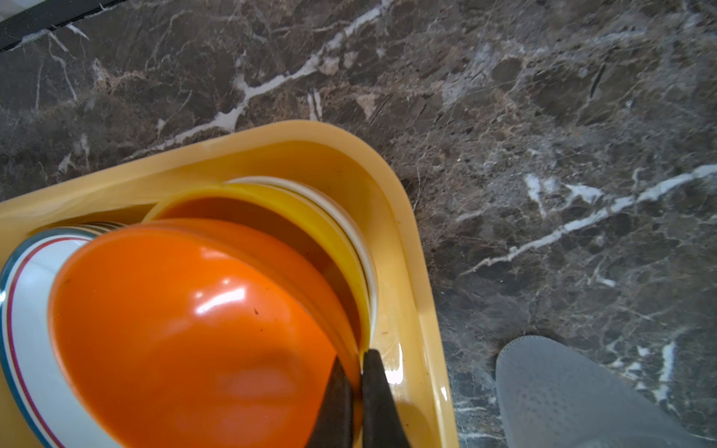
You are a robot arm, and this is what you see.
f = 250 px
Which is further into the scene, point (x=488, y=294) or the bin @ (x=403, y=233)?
point (x=488, y=294)
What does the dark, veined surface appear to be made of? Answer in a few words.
Marble or similar stone
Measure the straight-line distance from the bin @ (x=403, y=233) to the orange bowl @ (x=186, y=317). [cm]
10.4 cm
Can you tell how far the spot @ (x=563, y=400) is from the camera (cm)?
11.4 cm
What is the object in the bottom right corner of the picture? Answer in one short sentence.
It is a smooth, grey, translucent-looking object with a rounded end.
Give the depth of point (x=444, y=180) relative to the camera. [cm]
16.6 cm
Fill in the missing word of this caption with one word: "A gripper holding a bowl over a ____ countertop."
Marble
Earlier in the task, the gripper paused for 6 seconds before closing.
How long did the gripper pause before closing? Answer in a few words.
6 seconds
